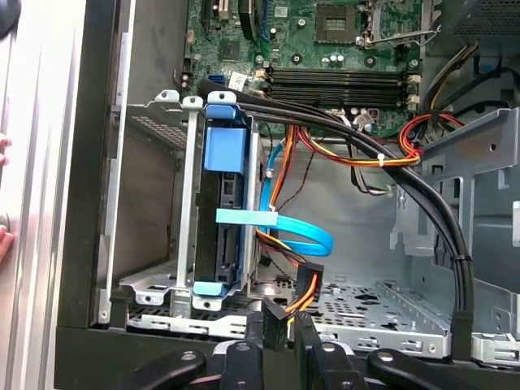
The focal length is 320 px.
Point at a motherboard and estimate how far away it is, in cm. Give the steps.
Pixel: (340, 49)
Endpoints: (184, 62), (419, 69)
Apparent span = √((419 − 184)² + (69 − 62)²) = 235 px
Physical span ≈ 24.1 cm
Depth = focal length × physical span / apparent span = 320 × 24.1 / 235 = 32.8 cm
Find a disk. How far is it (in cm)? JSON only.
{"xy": [210, 195], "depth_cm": 19.6}
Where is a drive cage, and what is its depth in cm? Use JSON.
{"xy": [185, 202], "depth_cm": 19.6}
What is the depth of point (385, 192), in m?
0.30
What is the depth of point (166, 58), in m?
0.30
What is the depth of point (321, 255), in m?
0.22
